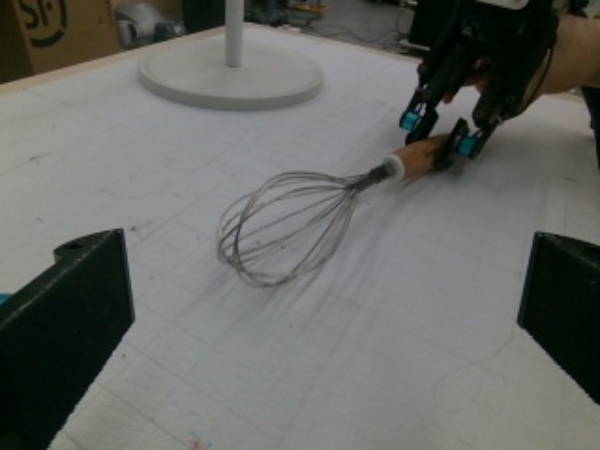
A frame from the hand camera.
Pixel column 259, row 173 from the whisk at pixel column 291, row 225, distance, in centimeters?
6.6
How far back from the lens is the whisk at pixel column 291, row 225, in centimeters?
25.8
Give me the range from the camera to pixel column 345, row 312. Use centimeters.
20.7
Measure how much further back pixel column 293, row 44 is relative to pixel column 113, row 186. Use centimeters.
33.9
